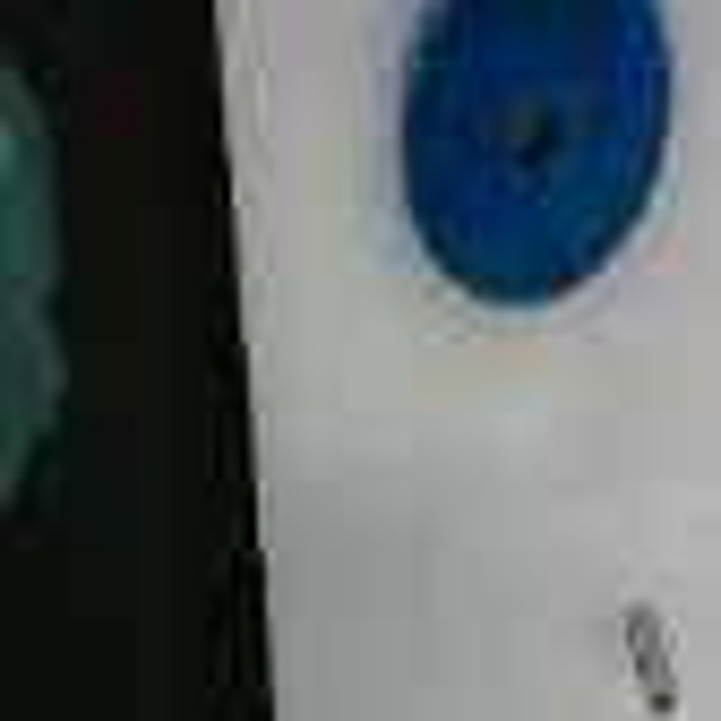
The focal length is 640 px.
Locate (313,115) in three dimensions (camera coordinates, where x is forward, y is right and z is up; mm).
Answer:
(270, -22, 109)

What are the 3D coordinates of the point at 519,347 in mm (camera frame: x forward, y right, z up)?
(292, 72, 7)

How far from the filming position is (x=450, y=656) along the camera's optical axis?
348 mm

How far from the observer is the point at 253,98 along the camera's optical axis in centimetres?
27.1

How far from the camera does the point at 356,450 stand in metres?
0.313

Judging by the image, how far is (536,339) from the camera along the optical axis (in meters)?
0.292

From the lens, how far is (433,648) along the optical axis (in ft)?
1.138

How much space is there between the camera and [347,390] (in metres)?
0.306

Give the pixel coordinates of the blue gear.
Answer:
(536, 150)

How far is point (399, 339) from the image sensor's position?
29.4 cm

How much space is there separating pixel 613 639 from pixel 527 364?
18.0 cm

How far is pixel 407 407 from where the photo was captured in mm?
303
